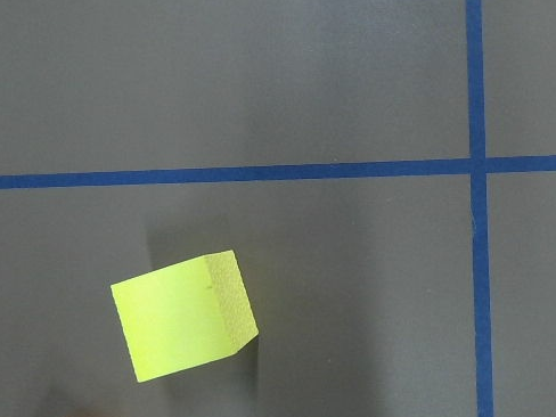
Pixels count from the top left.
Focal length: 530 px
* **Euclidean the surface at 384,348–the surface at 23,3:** 14.2 in
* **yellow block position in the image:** 185,315
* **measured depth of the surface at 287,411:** 14.1 in
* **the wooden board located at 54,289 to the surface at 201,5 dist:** No wooden board in view
